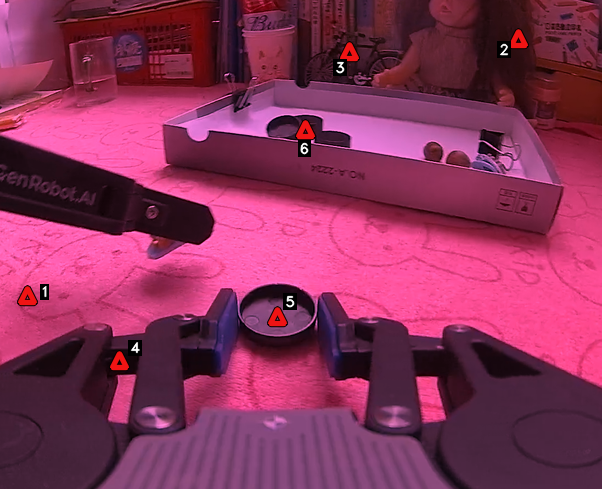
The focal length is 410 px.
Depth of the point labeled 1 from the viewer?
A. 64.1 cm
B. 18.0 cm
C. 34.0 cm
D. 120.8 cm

B.

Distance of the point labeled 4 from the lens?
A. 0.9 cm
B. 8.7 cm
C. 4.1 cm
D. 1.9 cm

B.

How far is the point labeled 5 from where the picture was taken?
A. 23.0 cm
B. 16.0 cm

B.

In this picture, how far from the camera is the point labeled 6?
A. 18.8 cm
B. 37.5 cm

B.

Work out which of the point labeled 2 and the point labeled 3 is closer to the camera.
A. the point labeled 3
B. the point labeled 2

B.

